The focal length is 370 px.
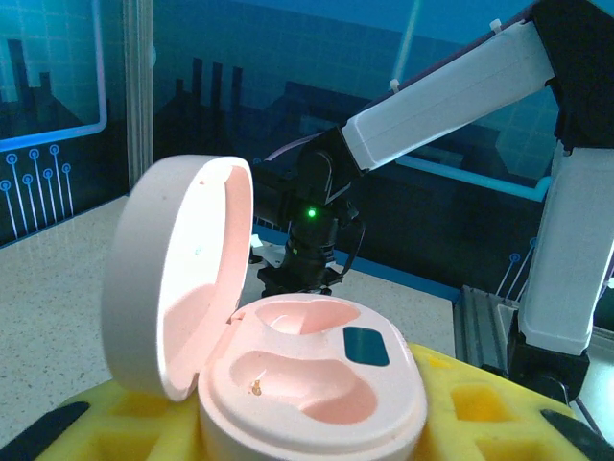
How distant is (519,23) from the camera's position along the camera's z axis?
11.23 inches

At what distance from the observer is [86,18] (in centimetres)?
62.4

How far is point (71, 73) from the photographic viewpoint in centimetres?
62.8

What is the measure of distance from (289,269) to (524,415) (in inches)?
15.78

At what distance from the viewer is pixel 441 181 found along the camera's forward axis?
657mm

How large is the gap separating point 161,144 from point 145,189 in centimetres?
82.1

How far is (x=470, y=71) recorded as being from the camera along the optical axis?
0.310 metres

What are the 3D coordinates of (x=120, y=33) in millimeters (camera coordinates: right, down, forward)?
(-350, -369, 694)

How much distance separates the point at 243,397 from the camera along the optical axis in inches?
2.55

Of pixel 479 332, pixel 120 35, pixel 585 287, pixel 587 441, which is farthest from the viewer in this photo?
pixel 120 35

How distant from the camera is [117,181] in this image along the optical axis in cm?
80.4

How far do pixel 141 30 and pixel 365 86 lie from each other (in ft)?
1.440

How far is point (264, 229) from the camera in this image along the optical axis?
800 mm

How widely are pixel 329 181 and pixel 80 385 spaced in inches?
13.52

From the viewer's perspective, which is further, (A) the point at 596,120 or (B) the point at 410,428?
(A) the point at 596,120

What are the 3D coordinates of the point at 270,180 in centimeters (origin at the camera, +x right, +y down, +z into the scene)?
(-4.2, -5.7, 43.1)

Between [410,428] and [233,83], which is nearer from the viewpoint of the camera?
[410,428]

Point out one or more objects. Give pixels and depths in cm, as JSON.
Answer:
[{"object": "charging case", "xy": [317, 380], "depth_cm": 7.5}]
